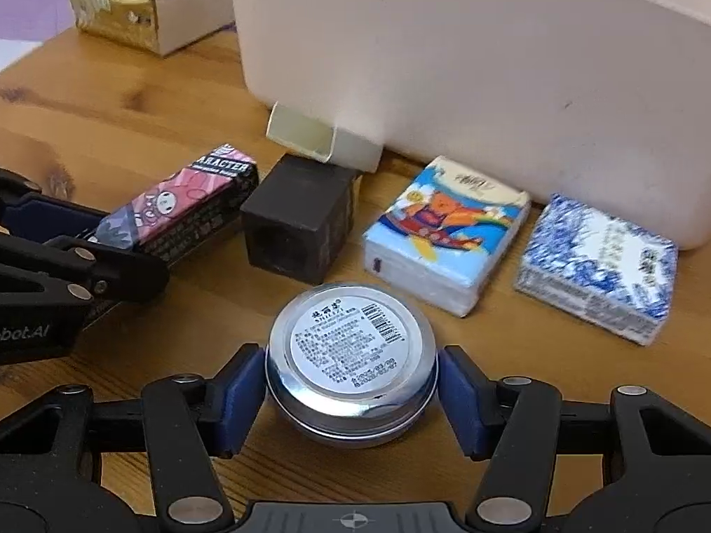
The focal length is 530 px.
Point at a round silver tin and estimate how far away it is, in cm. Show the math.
Pixel: (351, 353)
Endpoints: (351, 284), (351, 446)
Apparent size = 446 - 284 = 162 px
Real size ≈ 4.5 cm
Distance = focal length · real size / apparent size = 530 · 4.5 / 162 = 14.7 cm
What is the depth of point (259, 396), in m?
0.127
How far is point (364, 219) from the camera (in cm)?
23.9
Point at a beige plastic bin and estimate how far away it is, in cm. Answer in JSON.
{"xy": [550, 49], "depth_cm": 17.7}
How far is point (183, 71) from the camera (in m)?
0.339
